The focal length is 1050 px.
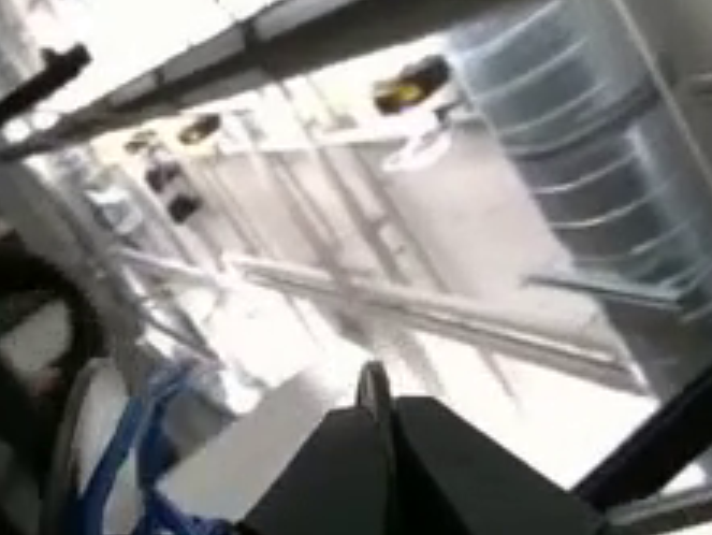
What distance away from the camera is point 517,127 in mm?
2815

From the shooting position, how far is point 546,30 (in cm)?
263.9

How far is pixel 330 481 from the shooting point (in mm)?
83

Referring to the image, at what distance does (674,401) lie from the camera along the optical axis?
768 mm

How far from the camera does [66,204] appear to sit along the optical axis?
553.3cm

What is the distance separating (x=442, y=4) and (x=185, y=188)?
3.791 metres

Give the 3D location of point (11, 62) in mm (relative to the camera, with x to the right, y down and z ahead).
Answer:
(-1793, -1062, 5286)

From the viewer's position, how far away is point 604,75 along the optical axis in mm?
2688

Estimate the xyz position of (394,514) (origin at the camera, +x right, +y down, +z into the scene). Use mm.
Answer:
(3, 20, 85)

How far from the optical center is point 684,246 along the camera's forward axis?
282.3 centimetres

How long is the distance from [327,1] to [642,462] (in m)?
1.936

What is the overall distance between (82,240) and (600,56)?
11.836ft

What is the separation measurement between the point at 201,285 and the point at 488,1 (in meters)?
4.029

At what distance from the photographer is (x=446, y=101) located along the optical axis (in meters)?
3.677

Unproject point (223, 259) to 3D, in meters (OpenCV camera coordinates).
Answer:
(-0.745, -0.045, 5.779)

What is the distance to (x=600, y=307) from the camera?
3100 mm
